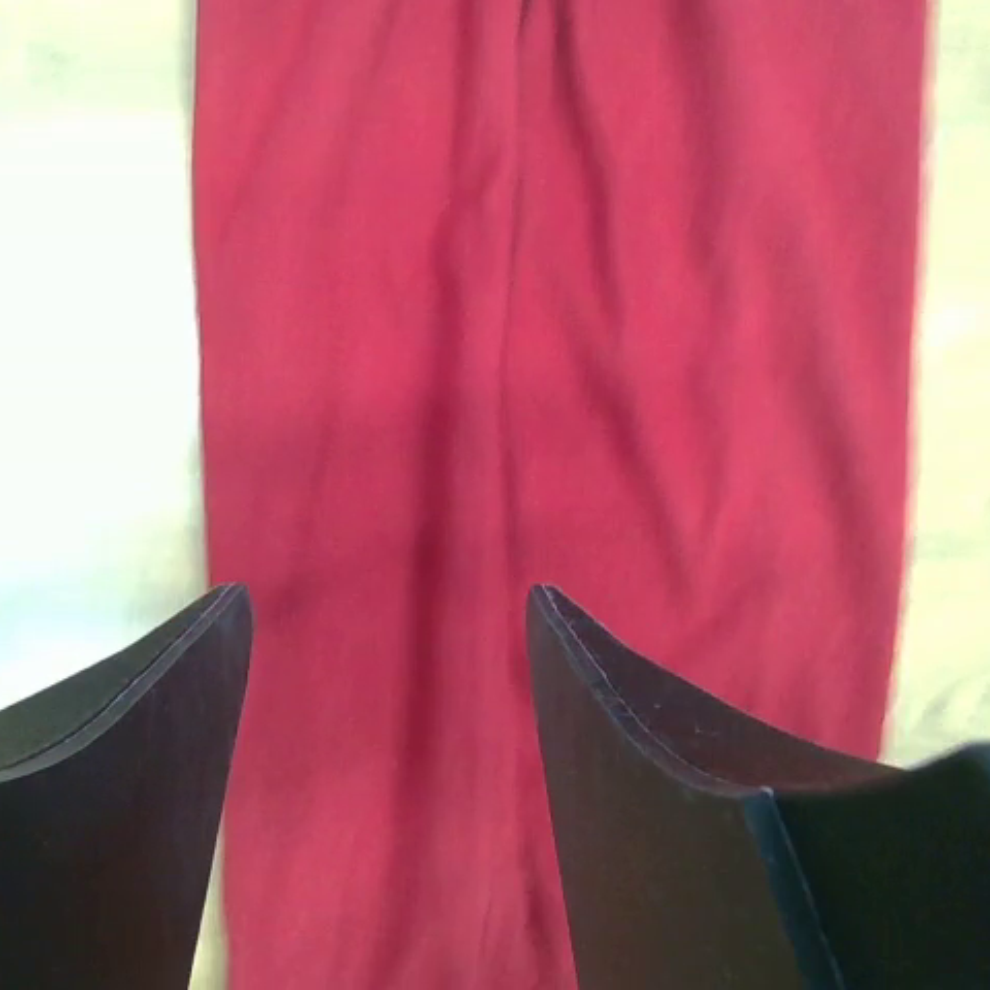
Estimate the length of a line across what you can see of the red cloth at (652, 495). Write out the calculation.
Real size ≈ 21.9 cm
Endpoints: (207, 495), (904, 495)
Apparent size = 904 - 207 = 697 px
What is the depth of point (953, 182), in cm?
25.5
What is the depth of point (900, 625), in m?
0.269
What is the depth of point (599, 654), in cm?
10.6
